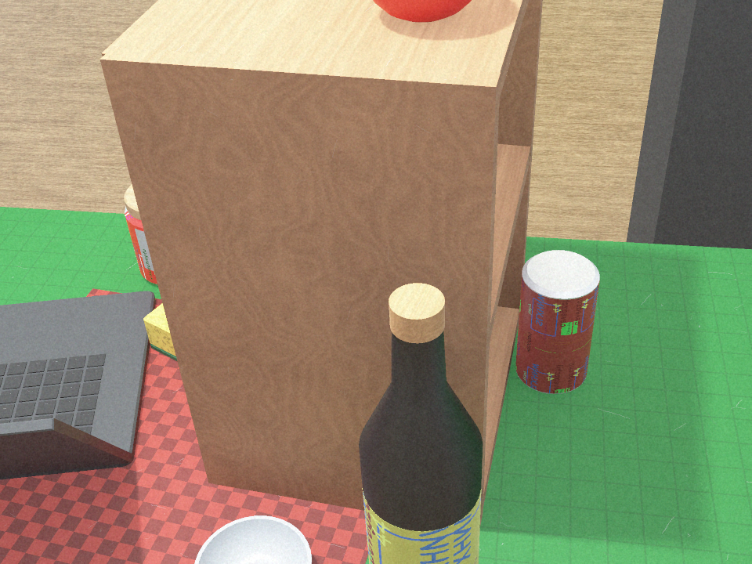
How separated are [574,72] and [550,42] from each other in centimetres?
26.5

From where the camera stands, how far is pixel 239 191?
57.3 centimetres

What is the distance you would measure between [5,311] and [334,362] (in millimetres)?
469

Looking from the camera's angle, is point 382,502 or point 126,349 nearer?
point 382,502

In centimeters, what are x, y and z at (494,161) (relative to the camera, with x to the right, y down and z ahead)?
(6.8, -6.8, 52.2)

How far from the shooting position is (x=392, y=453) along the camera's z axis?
53.2 centimetres

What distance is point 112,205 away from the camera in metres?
2.824

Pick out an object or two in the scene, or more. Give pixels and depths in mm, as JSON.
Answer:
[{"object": "bottle", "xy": [421, 447], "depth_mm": 525}]

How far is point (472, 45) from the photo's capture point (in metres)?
0.527

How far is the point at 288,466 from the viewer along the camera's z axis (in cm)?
73.9

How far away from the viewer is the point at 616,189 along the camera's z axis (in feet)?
9.057

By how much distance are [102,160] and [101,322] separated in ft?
7.341

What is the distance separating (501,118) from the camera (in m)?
0.783

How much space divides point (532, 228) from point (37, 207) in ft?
4.950

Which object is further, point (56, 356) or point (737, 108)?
point (737, 108)

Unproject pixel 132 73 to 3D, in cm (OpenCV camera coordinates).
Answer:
(-14.2, -12.2, 53.6)

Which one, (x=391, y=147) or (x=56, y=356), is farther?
(x=56, y=356)

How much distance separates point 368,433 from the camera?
1.806 ft
